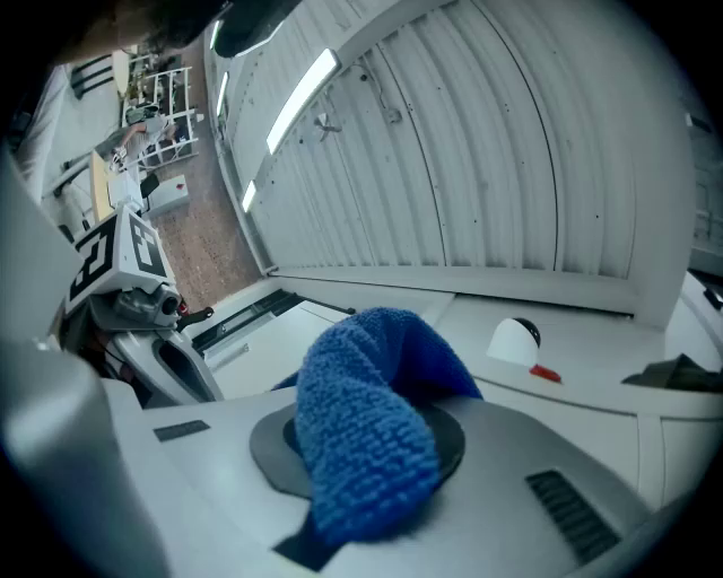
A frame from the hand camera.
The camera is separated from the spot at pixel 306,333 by 29 cm.
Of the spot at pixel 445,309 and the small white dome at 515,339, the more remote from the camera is the spot at pixel 445,309.
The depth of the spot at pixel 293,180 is 204 cm.
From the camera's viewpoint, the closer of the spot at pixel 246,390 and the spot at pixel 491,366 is the spot at pixel 491,366.
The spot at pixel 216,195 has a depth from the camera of 304 cm.
